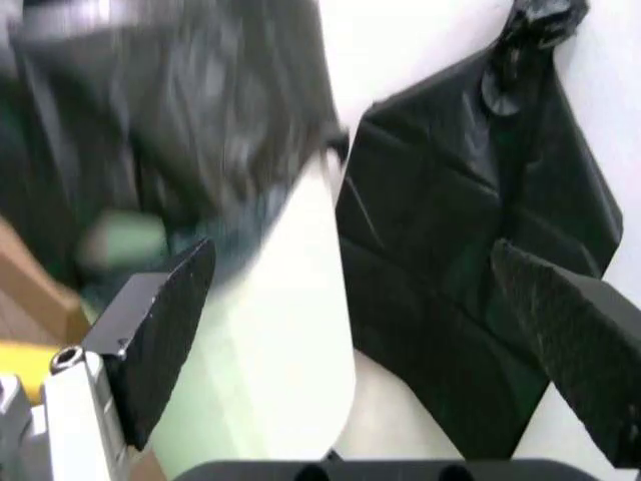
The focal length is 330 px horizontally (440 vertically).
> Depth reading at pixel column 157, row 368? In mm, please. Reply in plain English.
As far as I can tell, pixel column 157, row 368 is 81 millimetres from the camera.
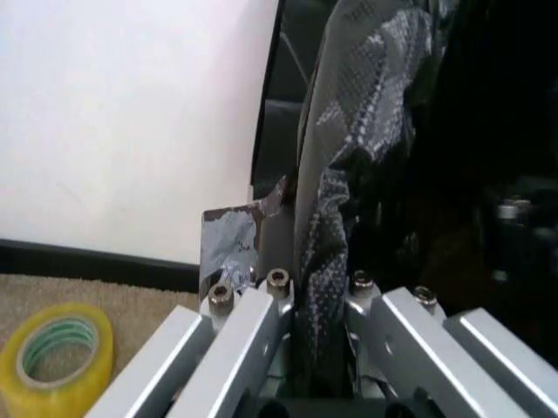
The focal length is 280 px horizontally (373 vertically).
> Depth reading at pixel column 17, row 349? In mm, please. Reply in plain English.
As far as I can tell, pixel column 17, row 349 is 355 millimetres from the camera.
